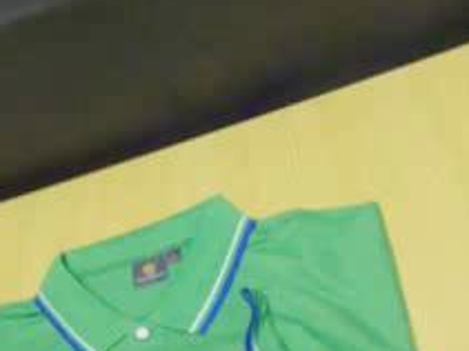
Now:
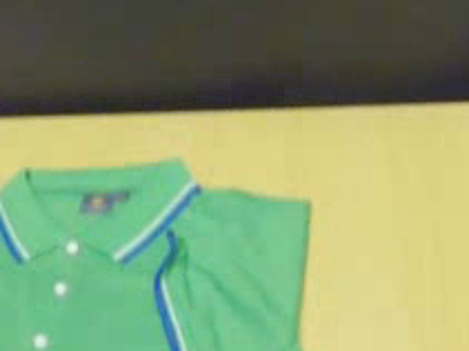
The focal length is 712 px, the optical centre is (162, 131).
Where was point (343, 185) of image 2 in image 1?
[402, 172]
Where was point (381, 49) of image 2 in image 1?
[388, 12]
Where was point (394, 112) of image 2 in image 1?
[424, 73]
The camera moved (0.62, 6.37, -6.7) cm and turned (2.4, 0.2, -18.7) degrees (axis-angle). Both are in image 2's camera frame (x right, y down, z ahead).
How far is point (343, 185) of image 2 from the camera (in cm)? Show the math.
Same point in image 1: (402, 172)
Lens distortion: too large to triangulate
Depth ~ 56.7 cm
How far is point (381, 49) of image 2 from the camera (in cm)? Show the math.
Same point in image 1: (388, 12)
Lens distortion: too large to triangulate
Depth ~ 65.1 cm
